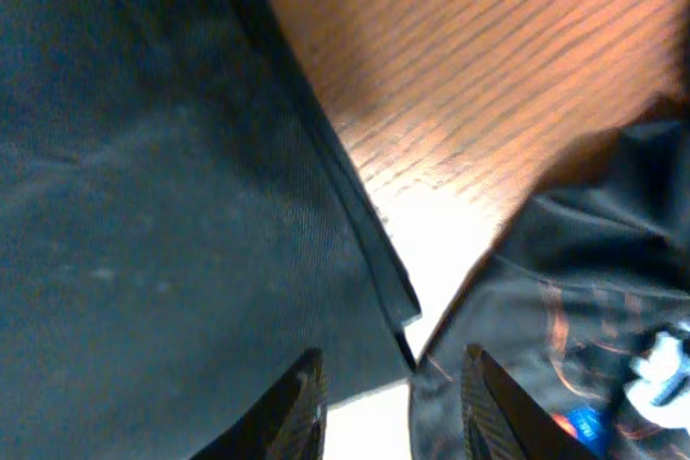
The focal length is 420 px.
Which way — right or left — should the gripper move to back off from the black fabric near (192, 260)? right
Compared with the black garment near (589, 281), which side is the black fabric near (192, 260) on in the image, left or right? left
